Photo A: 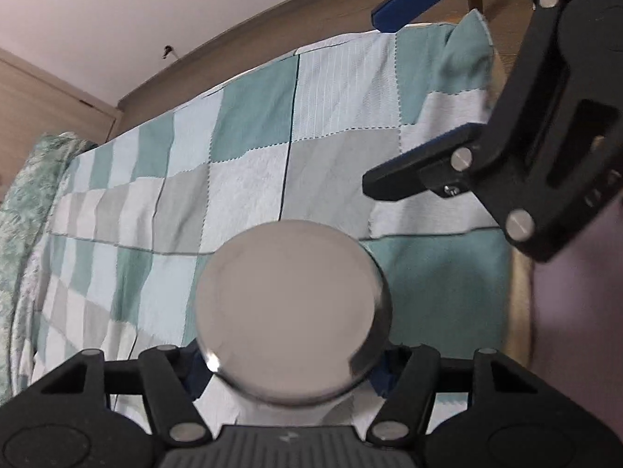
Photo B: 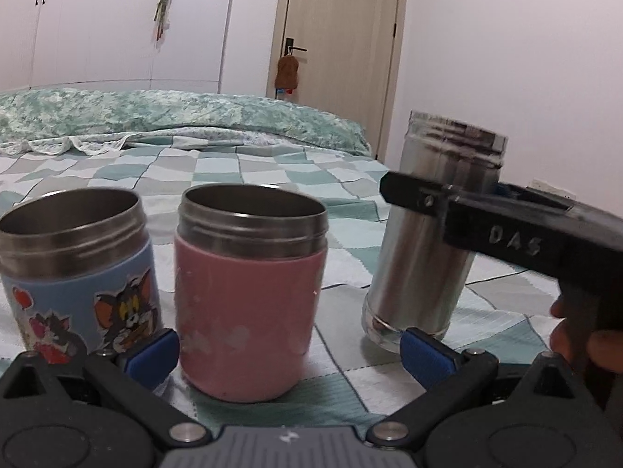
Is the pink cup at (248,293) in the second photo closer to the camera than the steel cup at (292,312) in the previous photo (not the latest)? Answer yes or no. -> no
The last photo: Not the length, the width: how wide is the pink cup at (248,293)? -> about 0.073 m
